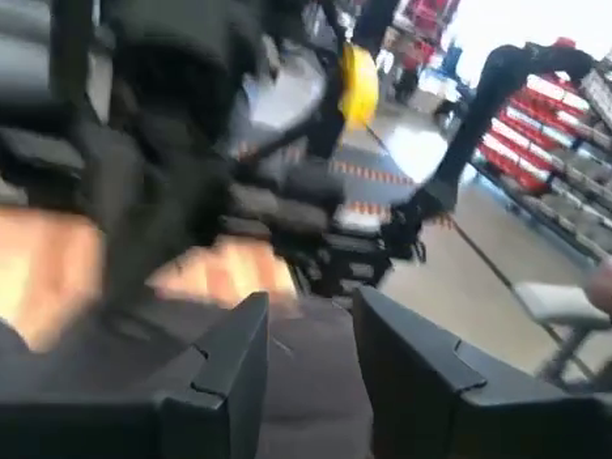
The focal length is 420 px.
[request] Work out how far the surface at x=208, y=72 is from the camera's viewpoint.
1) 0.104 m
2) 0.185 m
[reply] 2)
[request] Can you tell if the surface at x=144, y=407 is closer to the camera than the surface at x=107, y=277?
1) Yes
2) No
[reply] 1)
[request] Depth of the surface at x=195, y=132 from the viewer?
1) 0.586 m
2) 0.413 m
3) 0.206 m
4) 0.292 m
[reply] 3)
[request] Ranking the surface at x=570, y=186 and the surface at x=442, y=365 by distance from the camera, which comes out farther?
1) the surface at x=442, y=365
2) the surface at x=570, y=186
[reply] 2)
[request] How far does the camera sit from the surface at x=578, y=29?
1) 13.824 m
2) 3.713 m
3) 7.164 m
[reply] 2)
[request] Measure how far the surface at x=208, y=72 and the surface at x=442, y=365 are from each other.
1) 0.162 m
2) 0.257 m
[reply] 1)
